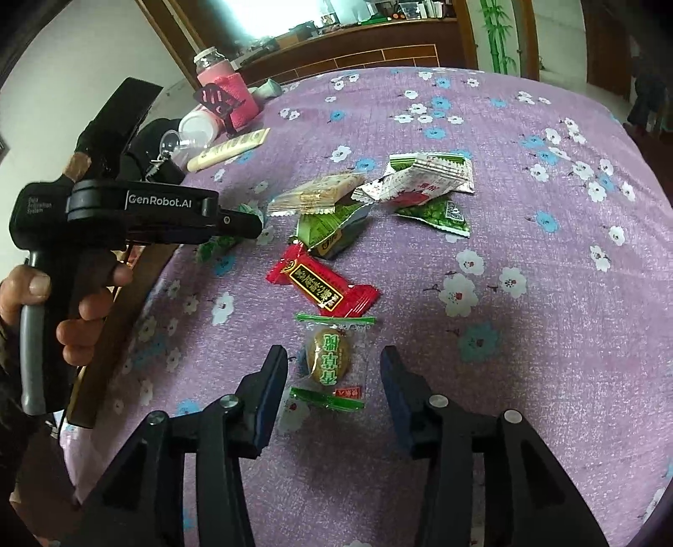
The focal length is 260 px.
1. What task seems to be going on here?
Someone seems to be using handheld grippers to pick up or sort small packaged snacks on a table.
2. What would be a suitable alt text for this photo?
A hand holds a black gripper device over a flowery purple cloth scattered with small wrapped snacks.
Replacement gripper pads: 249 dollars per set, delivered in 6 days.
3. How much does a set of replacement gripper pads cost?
A set of replacement gripper pads costs 249 dollars.
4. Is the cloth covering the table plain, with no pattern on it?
No, it has a pattern.
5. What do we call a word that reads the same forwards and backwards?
A palindrome
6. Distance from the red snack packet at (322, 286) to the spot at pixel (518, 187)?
about 6.4 inches
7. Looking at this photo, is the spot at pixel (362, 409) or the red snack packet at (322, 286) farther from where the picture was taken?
the red snack packet at (322, 286)
